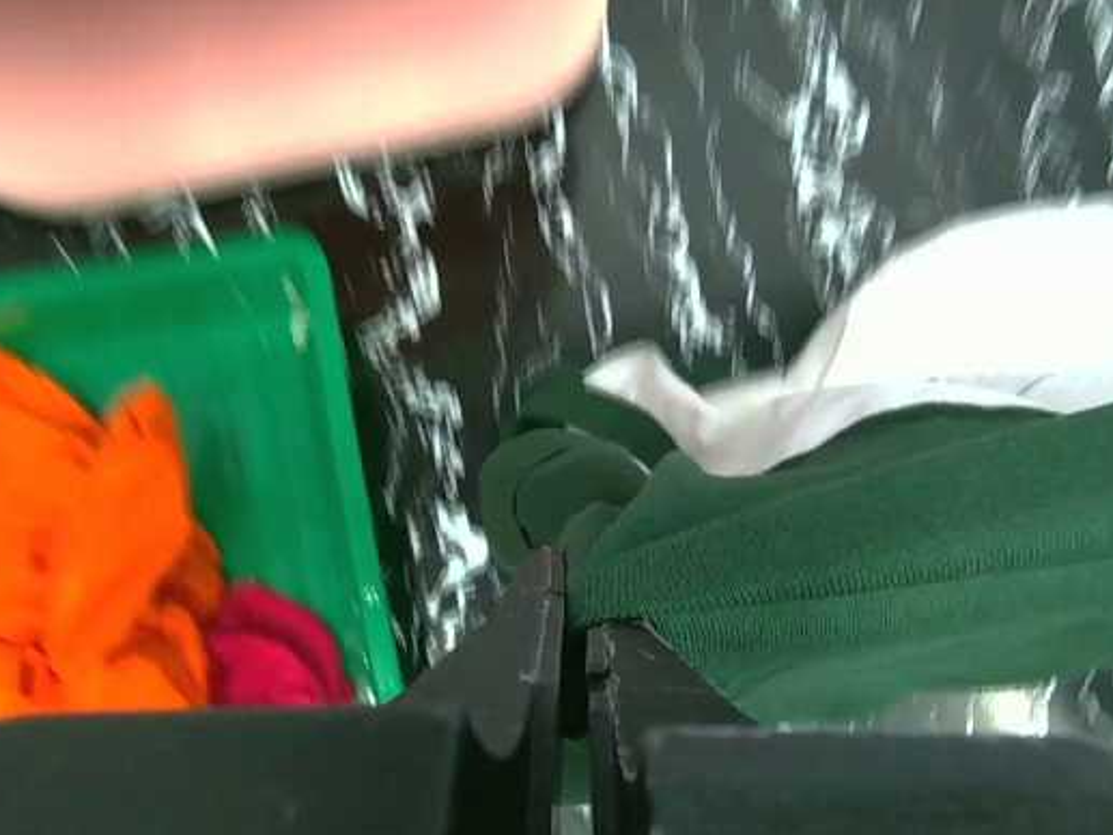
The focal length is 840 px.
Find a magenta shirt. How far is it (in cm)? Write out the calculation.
Pixel: (280, 644)
Edges: (207, 644), (339, 644)
Apparent span = 339 − 207 = 132 px
Actual span ≈ 6.1 cm
Distance from the camera = focal length × actual span ÷ apparent span = 840 × 6.1 ÷ 132 = 38.8 cm
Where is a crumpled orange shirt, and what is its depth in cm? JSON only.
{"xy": [48, 530], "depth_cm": 39.1}
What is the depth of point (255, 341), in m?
0.46
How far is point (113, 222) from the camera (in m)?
0.47
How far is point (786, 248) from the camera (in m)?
0.51
